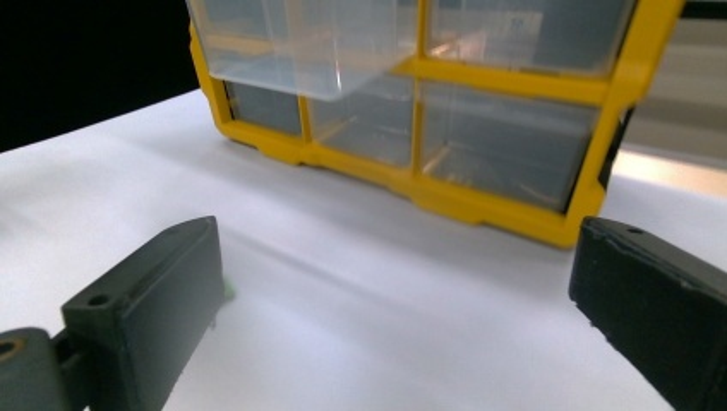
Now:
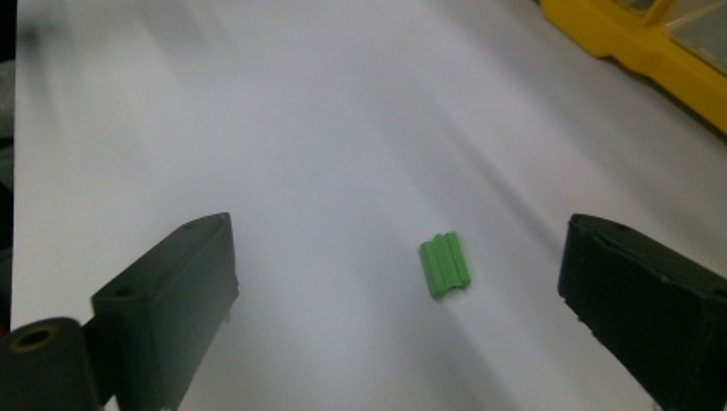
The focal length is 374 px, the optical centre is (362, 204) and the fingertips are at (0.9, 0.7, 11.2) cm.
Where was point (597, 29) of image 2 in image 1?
[288, 151]
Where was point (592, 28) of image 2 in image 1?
[285, 151]
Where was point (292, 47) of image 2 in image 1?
[83, 212]
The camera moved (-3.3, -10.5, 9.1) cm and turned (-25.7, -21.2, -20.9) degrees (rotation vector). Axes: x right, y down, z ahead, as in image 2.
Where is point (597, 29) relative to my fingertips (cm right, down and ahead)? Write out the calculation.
Match in image 1: (288, 151)
Lens distortion: small
Corrected for the turn = (288, 151) rotated by (25.7, 21.2, 20.9) degrees = (492, -47)
Parallax in x = 492 - 597 = -105 px
Pixels from centre = 492 - 362 = 130 px
Depth = (focal length * move right - pixels from centre * move ahead) / parallax = (374 * (-3.3) - 130 * 9.1) / (-105) = (-1234.2 - 1183) / (-105) = -2417.2 / (-105) = 23.0 cm
Right of the camera: about 14.6 cm
Down from the camera: about -10.9 cm
From the fingertips = (right, down, depth) - fingertips = (14.6, -10.9, 23.0) - (0.9, 0.7, 11.2) = (13.7, -11.6, 11.8) cm
Between the fingers? no
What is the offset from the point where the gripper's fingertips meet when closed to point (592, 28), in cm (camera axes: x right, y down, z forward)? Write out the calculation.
Match in image 1: (285, 151)
Lens distortion: small
Corrected for the turn = (285, 151) rotated by (25.7, 21.2, 20.9) degrees = (488, -48)
Parallax in x = 488 - 592 = -104 px
Pixels from centre = 488 - 362 = 126 px
Depth = (focal length * move right - pixels from centre * move ahead) / parallax = (374 * (-3.3) - 126 * 9.1) / (-104) = (-1234.2 - 1146.6) / (-104) = -2380.8 / (-104) = 22.9 cm
Right of the camera: about 14.2 cm
Down from the camera: about -10.9 cm
From the fingertips = (right, down, depth) - fingertips = (14.2, -10.9, 22.9) - (0.9, 0.7, 11.2) = (13.3, -11.6, 11.7) cm
Between the fingers? no
